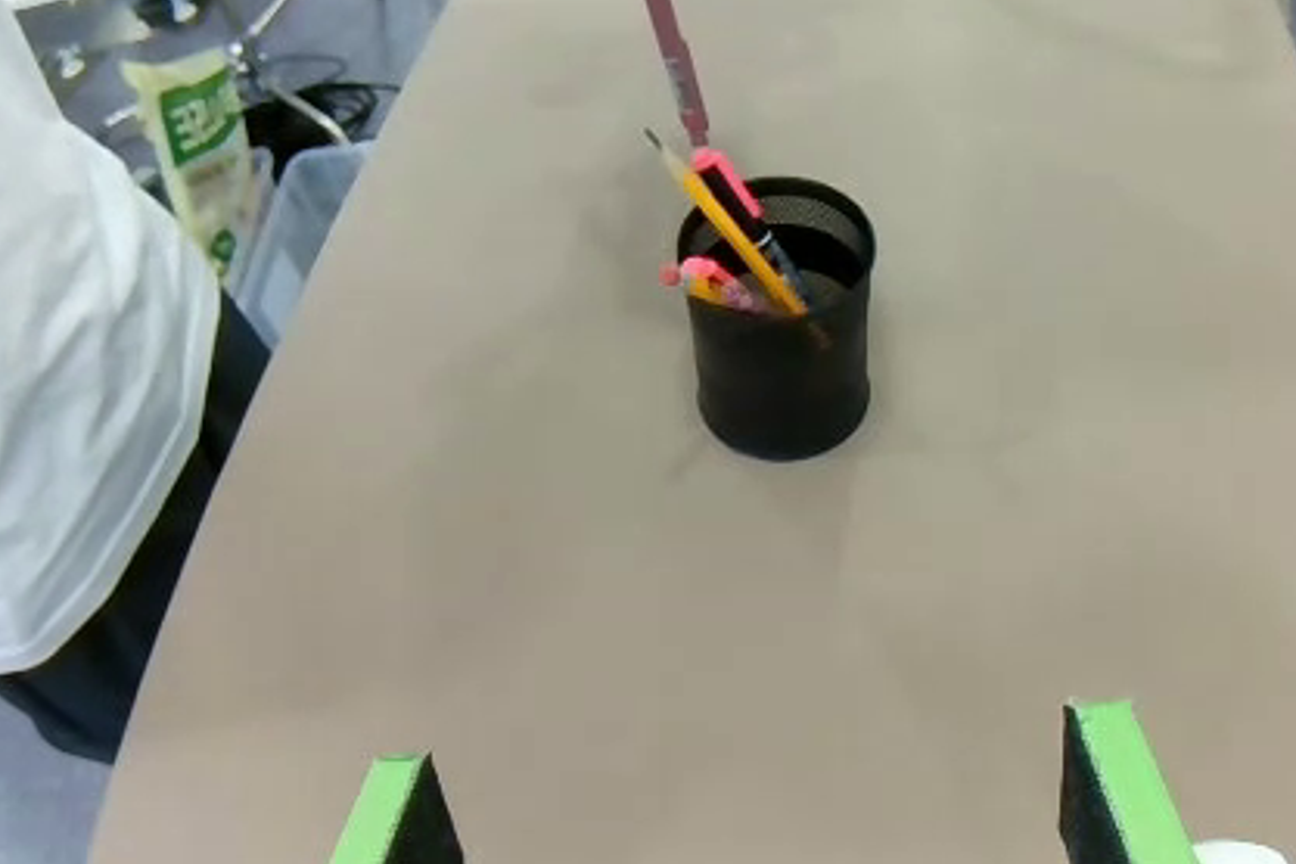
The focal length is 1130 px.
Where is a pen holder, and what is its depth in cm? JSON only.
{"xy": [784, 390], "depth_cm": 47.6}
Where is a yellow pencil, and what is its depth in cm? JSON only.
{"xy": [778, 290], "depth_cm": 45.1}
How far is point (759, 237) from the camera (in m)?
0.474
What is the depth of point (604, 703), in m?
0.456
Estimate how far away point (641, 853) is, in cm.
41.8
